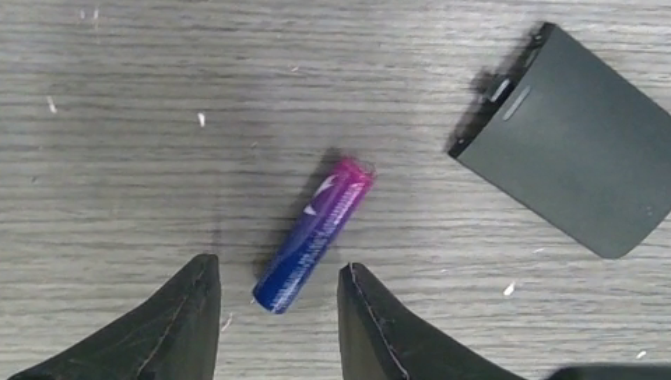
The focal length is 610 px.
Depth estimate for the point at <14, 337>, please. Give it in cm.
15.3 centimeters
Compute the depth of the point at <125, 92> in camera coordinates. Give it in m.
0.138 meters
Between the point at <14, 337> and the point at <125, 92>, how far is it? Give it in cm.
7.3 centimeters
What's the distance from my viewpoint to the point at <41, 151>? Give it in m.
0.139 meters
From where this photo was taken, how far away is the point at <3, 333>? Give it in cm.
15.2 centimeters
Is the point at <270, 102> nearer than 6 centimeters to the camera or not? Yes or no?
no
